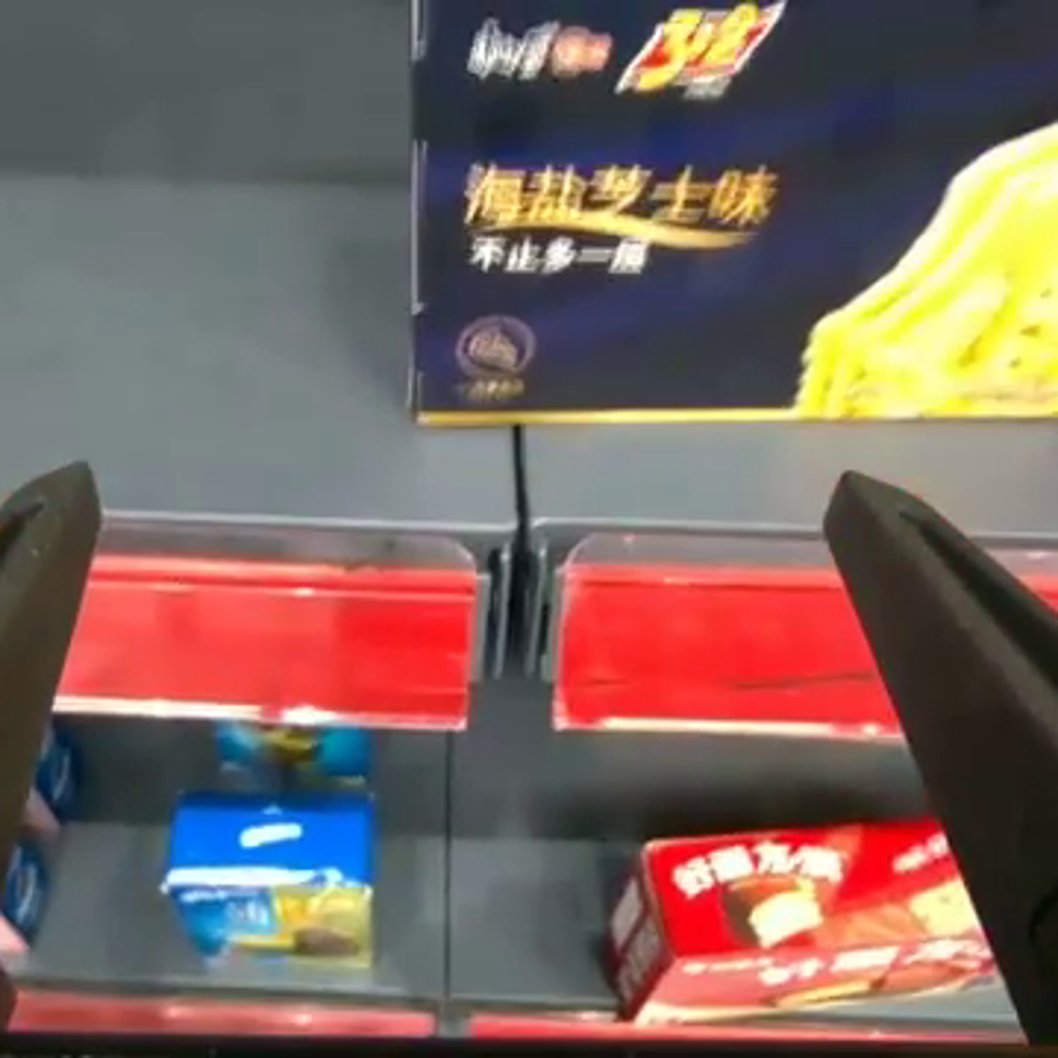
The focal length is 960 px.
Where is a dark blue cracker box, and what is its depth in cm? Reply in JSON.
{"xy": [271, 853], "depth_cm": 44.1}
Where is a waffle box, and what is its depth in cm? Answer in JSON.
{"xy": [789, 207], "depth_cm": 18.7}
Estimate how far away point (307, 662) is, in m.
0.22
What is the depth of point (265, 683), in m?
0.22
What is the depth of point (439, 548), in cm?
21.2
